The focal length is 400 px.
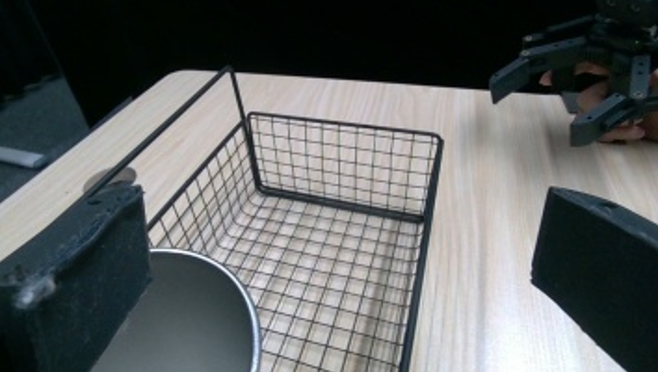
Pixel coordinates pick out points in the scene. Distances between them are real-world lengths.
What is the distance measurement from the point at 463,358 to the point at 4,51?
2.483 meters

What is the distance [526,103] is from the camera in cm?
45.5

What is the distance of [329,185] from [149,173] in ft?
0.581

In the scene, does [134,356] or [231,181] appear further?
[231,181]

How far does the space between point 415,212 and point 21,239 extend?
32.7cm

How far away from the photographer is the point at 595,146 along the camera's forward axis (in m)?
0.390

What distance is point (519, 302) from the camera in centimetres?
26.6

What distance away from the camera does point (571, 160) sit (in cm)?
37.4

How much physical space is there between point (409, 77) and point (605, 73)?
0.578 metres

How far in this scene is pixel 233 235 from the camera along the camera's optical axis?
316 mm

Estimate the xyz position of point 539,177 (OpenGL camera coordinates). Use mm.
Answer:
(181, 8, -357)

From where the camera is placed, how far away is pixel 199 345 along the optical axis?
0.146 metres

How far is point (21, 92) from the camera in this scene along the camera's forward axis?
2.010 metres

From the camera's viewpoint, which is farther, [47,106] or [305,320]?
[47,106]

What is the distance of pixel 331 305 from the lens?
0.264 meters

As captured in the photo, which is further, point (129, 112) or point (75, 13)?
point (75, 13)

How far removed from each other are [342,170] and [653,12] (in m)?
0.255

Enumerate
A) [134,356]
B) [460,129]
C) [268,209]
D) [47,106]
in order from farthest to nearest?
[47,106] > [460,129] > [268,209] > [134,356]

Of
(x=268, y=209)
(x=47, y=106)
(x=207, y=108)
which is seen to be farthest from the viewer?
(x=47, y=106)

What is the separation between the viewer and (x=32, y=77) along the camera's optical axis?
80.73 inches

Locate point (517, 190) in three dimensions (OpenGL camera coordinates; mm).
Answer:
(157, -4, -346)

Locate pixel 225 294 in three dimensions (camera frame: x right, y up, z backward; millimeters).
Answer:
(-37, -39, -143)

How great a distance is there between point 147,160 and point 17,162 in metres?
1.493
